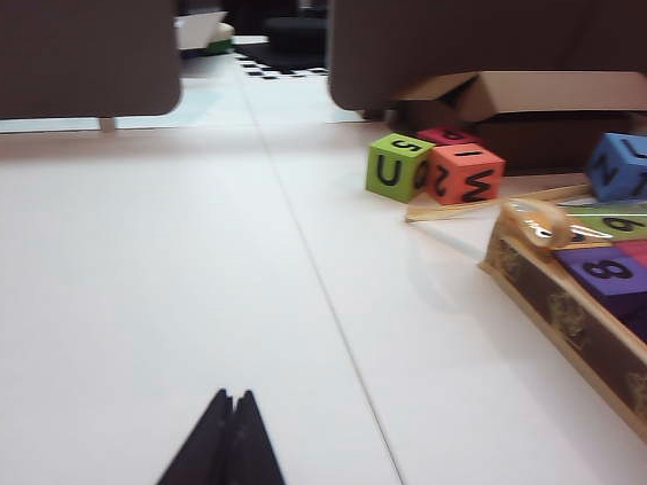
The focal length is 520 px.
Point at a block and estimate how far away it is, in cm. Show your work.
Position in the image: (398, 157)
Edges: (391, 197), (403, 135)
Size in pixels = √((403 - 391)² + (197 - 135)²) = 63 px
True size ≈ 6.9 cm
Distance from the camera = focal length · true size / size in pixels = 520 · 6.9 / 63 = 57.0 cm
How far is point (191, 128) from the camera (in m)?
0.729
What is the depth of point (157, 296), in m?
0.392
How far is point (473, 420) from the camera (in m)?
0.298
